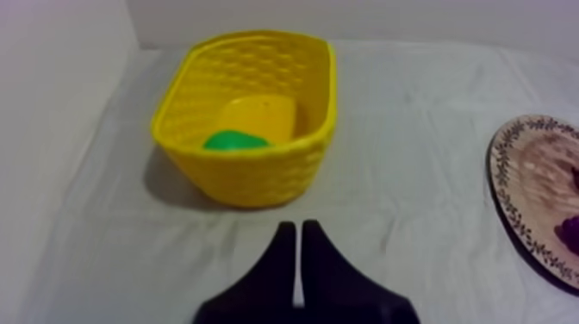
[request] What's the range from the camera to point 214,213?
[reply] roughly 38.9 cm
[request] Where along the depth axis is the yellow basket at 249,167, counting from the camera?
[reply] roughly 30.8 cm
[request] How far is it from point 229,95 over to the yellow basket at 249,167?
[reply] roughly 22.9 cm
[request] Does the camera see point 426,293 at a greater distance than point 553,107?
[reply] no
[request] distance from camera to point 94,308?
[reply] roughly 30.4 cm
